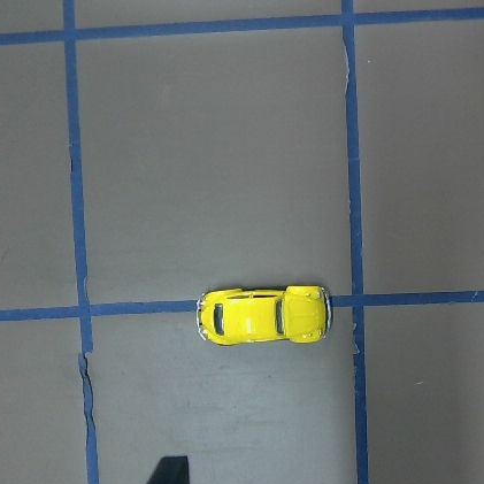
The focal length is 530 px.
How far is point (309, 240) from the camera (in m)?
0.464
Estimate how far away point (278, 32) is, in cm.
45.5
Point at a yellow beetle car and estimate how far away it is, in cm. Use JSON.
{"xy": [232, 316], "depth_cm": 43.7}
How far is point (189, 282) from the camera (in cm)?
46.9
